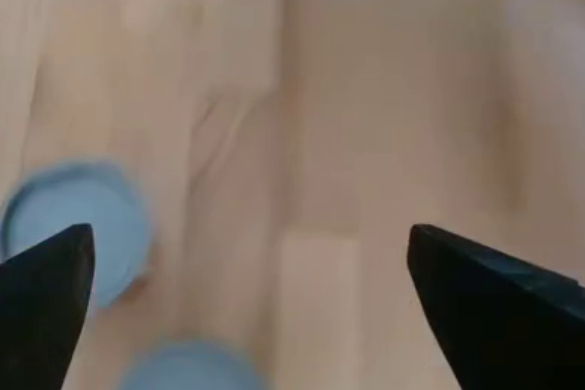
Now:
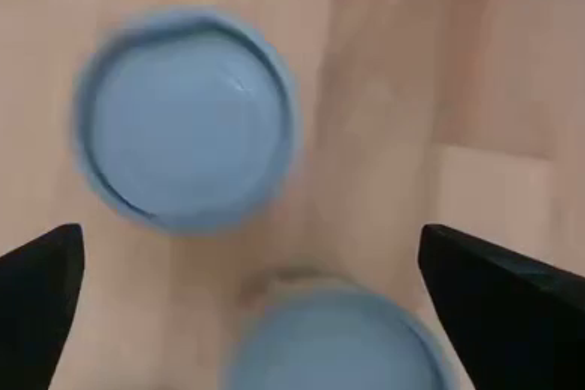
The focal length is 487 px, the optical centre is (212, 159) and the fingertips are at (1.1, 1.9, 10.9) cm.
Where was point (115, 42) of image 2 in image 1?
[25, 185]
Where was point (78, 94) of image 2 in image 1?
[0, 222]
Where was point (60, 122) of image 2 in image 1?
out of view
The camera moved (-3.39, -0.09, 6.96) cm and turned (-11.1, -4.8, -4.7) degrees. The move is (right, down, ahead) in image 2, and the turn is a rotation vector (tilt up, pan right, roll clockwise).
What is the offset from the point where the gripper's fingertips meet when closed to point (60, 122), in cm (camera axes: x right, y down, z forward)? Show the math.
Match in image 1: out of view, so can't triangulate
Estimated depth ≈ 19.3 cm
Right of the camera = (x - centre x) · depth / focal length = (60 - 212) · 19.3 / 487 = -6.0 cm
Down from the camera = (y - centre y) · depth / focal length = (122 - 159) · 19.3 / 487 = -1.5 cm
Offset = (right, down, depth) - fingertips = (-6.0, -1.5, 19.3) - (1.1, 1.9, 10.9) = (-7.1, -3.4, 8.4) cm
Between the fingers? no
